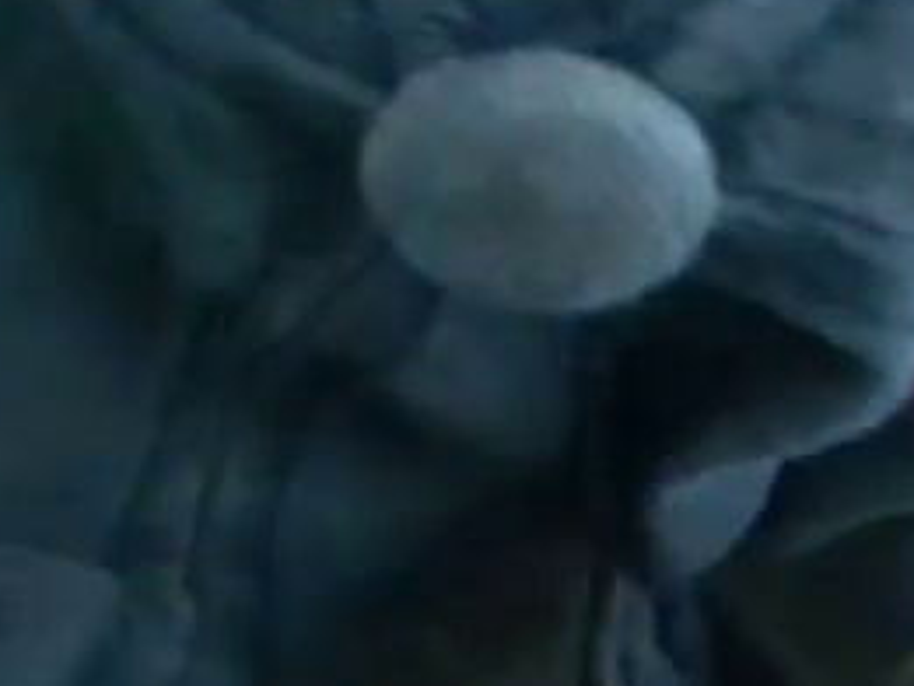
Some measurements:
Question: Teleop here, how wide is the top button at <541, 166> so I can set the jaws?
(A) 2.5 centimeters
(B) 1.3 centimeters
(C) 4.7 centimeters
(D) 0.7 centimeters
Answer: (A)

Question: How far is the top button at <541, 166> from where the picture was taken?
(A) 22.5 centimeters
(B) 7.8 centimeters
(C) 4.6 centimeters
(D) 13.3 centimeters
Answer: (B)

